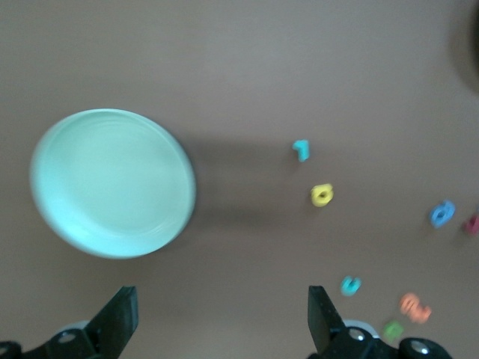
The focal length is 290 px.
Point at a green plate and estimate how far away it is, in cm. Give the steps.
Location: (112, 182)
Endpoints: (112, 109), (112, 258)
Size in the image = 258 − 109 = 149 px
True size ≈ 19.8 cm
Distance = focal length × true size ÷ size in the image = 290 × 19.8 ÷ 149 = 38.5 cm
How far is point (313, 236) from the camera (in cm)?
41.8
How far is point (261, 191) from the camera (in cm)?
39.8
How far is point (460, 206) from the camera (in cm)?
41.2
